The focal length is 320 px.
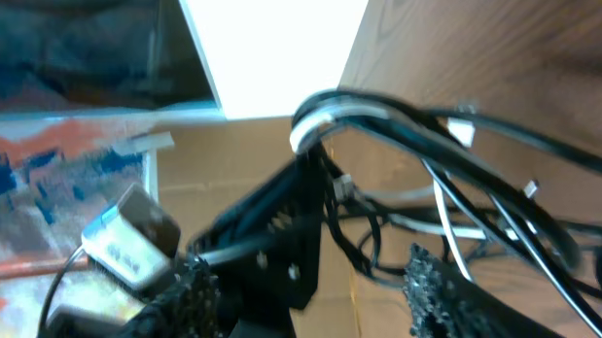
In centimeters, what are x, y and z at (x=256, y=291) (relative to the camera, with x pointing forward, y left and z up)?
(17.4, 2.5, -6.8)

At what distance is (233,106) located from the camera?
3.412ft

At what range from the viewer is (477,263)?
14.12 inches

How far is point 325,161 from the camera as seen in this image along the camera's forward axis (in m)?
0.189

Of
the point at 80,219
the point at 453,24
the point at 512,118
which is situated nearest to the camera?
the point at 512,118

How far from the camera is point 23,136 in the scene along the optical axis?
102.5 cm

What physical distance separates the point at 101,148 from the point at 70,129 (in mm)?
127

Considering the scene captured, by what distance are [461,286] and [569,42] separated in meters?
0.257

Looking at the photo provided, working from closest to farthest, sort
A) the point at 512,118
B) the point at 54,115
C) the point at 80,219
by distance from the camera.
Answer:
the point at 512,118, the point at 80,219, the point at 54,115

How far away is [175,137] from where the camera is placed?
107.4 cm

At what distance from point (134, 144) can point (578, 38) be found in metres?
1.124

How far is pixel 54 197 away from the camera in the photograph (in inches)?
38.65

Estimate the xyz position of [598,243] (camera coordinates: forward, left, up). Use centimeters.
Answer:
(22.3, -21.1, -5.3)

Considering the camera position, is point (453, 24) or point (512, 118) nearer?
point (512, 118)

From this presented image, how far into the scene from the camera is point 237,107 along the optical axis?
1.041 meters

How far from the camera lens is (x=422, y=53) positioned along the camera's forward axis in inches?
17.14

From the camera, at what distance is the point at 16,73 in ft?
3.200

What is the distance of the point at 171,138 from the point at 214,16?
54.0 centimetres

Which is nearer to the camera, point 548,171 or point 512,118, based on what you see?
point 548,171

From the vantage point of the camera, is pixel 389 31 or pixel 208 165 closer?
pixel 389 31

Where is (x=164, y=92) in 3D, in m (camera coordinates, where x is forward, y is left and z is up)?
(1.071, 0.465, 0.261)

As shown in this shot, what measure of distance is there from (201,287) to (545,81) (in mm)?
298

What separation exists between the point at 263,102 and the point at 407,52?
0.611 metres
